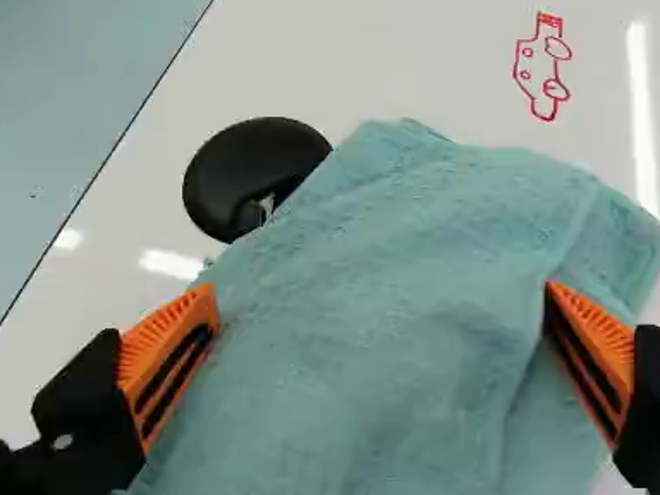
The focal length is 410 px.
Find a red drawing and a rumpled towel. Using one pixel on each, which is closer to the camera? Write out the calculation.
Red drawing: at (545, 67), depth ≈ 28.3 cm
Rumpled towel: at (385, 377), depth ≈ 14.0 cm
Comparison: 14.0 < 28.3
Closer to the camera: rumpled towel
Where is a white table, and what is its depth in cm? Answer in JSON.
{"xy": [409, 14], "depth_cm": 31.0}
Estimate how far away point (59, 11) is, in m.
1.55
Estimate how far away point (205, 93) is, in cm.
25.7
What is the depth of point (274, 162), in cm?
20.8
